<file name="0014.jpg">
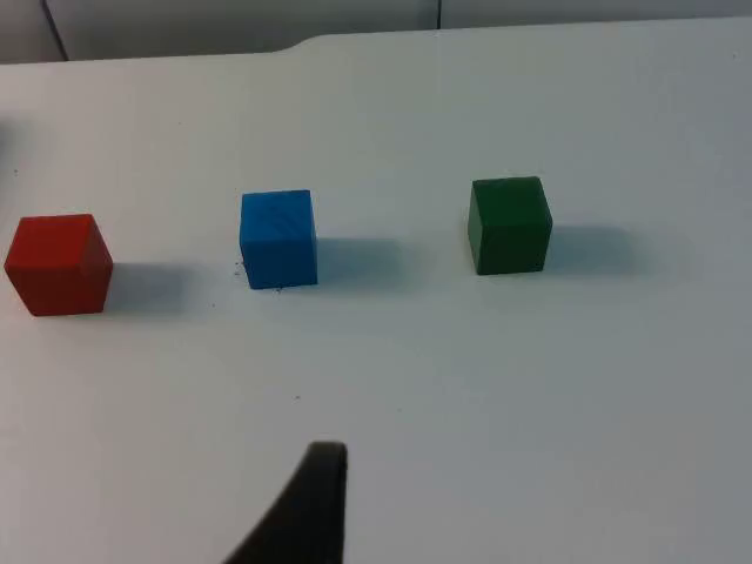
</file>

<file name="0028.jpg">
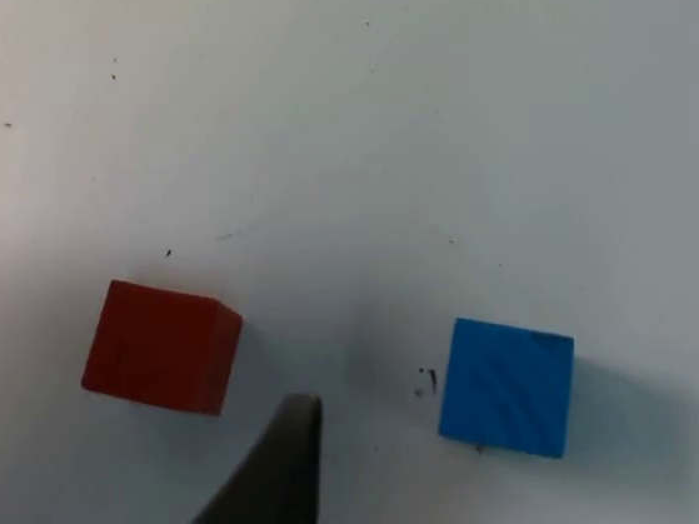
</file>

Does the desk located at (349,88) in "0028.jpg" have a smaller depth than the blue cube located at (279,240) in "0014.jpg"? yes
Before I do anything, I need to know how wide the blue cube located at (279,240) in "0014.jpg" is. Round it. 2 in
